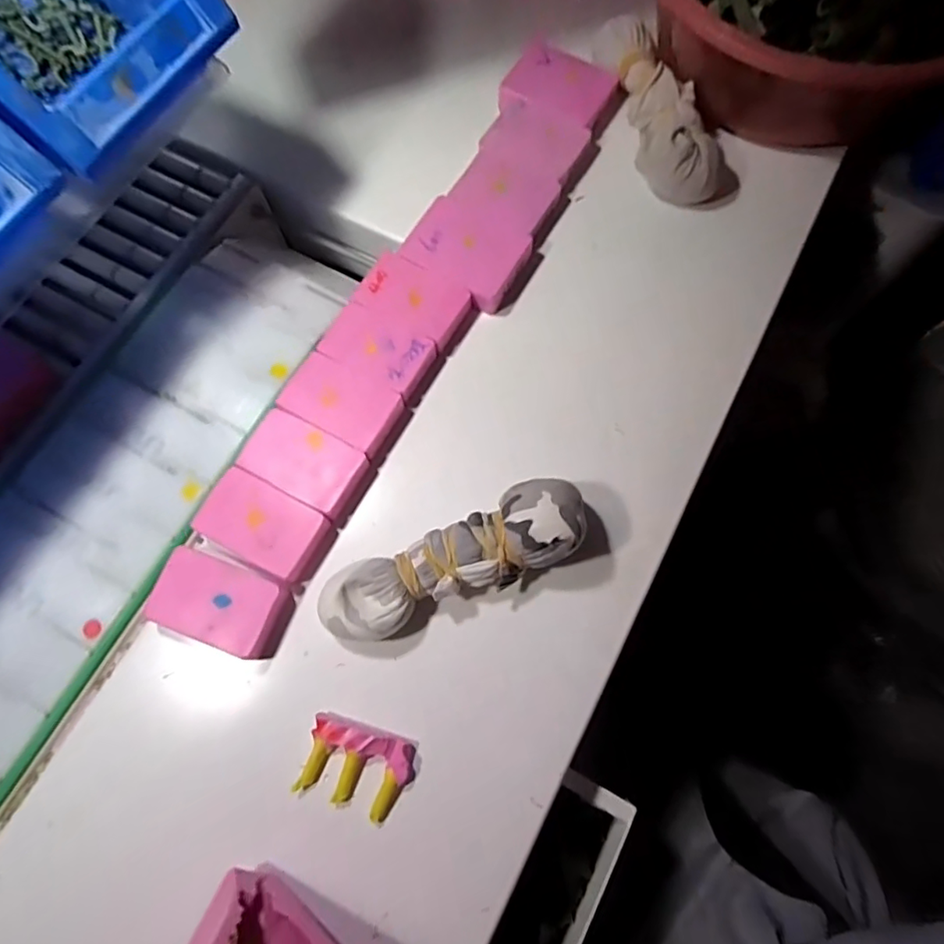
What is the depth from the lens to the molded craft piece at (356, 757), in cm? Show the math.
Edges: (312, 740), (415, 775)
Physical size across the view ≈ 6.0 cm
Size in the image = √((415 − 312)² + (775 − 740)²) = 109 px
Focal length ≈ 580 px
Depth = focal length × physical size / size in the image = 580 × 6.0 / 109 = 31.9 cm
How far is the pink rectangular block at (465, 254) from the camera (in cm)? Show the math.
Edges: (417, 222), (516, 280)
Physical size across the view ≈ 8.1 cm
Size in the image = √((516 − 417)² + (280 − 222)²) = 115 px
Depth = focal length × physical size / size in the image = 580 × 8.1 / 115 = 40.9 cm
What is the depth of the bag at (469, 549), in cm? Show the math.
Edges: (319, 621), (585, 503)
Physical size across the view ≈ 16.6 cm
Size in the image = √((585 − 319)² + (621 − 503)²) = 291 px
Depth = focal length × physical size / size in the image = 580 × 16.6 / 291 = 33.1 cm
